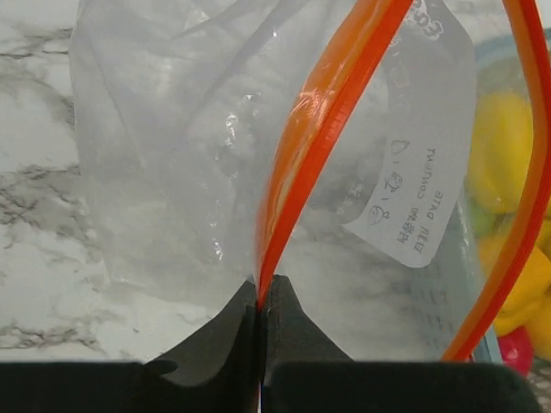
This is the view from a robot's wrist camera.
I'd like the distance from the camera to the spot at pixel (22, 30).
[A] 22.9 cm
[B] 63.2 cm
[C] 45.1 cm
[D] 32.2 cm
[C] 45.1 cm
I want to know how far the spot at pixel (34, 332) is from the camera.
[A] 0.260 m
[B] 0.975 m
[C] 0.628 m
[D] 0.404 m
[D] 0.404 m
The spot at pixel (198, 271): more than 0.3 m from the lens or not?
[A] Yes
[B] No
[A] Yes
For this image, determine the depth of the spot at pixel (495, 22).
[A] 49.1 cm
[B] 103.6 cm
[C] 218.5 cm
[A] 49.1 cm
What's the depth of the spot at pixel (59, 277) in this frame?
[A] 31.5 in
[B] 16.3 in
[B] 16.3 in
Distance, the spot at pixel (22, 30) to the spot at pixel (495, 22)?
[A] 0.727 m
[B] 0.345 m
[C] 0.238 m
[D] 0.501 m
[D] 0.501 m
